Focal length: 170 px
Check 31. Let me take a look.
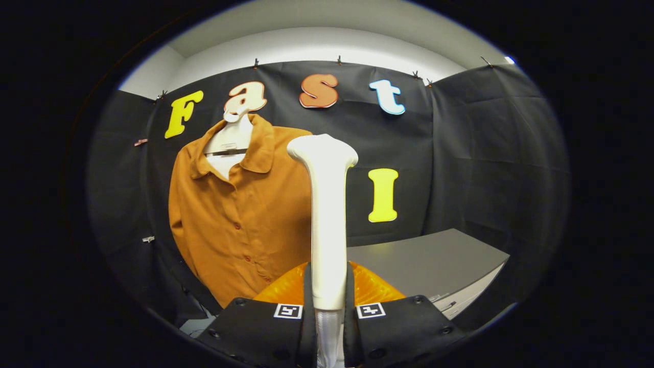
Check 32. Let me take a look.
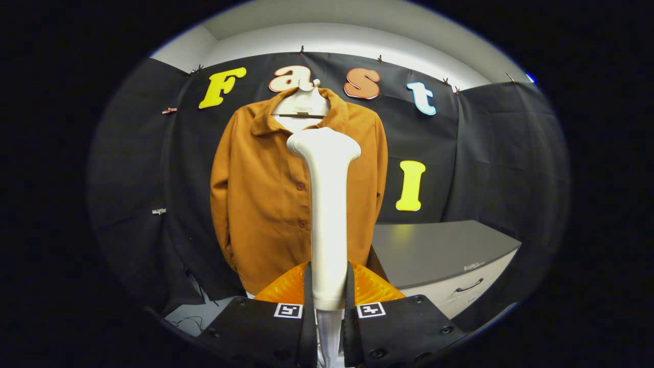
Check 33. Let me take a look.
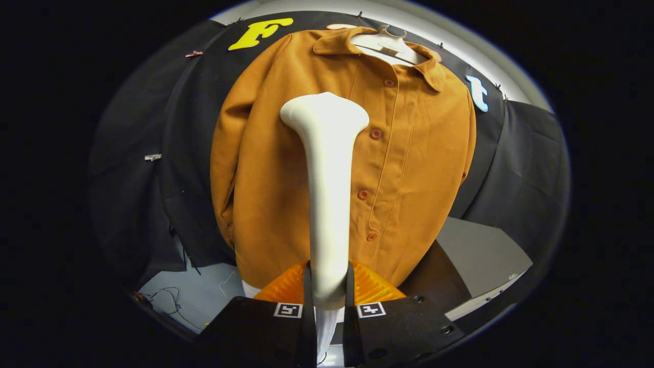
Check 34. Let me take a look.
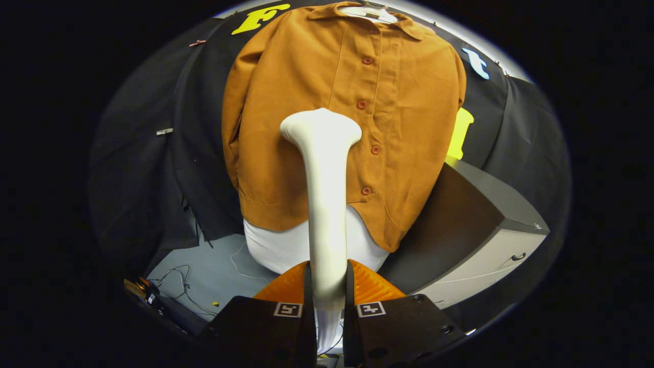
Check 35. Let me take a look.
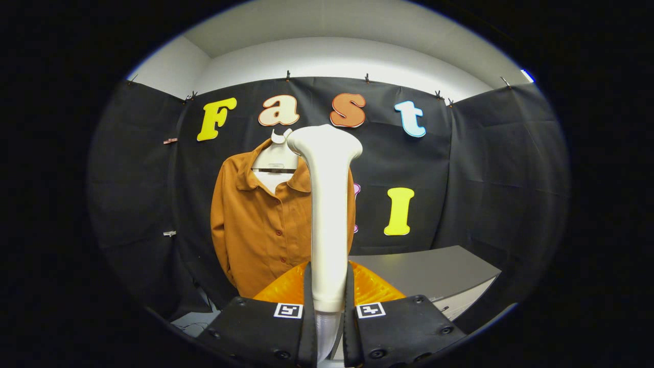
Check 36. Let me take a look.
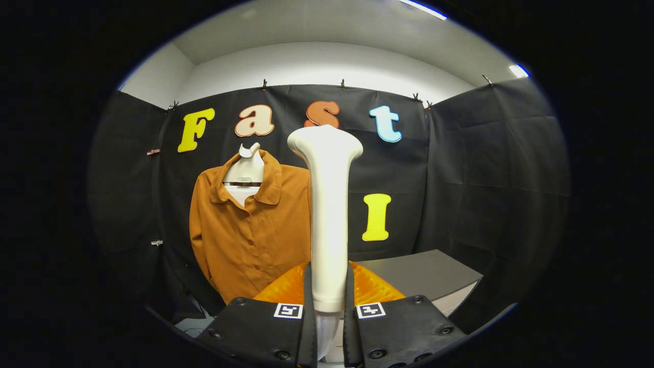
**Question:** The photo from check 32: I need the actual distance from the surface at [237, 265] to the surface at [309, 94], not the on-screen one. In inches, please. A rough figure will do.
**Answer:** 23 inches

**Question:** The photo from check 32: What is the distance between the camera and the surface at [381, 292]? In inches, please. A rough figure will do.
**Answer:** 3 inches

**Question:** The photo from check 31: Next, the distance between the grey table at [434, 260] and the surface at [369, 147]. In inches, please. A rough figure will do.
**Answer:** 26 inches

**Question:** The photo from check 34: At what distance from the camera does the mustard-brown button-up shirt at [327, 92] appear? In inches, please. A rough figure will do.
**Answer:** 9 inches

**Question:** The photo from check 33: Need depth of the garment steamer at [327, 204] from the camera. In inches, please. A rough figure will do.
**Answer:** 5 inches

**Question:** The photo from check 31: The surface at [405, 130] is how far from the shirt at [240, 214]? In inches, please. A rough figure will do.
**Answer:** 36 inches

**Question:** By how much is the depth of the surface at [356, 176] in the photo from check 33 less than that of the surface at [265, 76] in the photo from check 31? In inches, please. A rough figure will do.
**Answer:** 17 inches

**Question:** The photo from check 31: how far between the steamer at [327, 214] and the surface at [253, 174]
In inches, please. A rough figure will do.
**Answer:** 11 inches

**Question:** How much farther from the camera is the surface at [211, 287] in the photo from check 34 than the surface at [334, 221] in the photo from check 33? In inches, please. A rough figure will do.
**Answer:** 27 inches

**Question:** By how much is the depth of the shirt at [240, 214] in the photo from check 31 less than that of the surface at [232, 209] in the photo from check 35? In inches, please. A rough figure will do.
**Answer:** 4 inches

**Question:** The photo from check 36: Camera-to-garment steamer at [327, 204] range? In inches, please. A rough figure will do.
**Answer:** 5 inches

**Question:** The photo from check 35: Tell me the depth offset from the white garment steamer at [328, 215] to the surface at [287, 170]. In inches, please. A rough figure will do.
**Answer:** 13 inches

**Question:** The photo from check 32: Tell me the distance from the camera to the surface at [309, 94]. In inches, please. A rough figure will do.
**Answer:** 15 inches

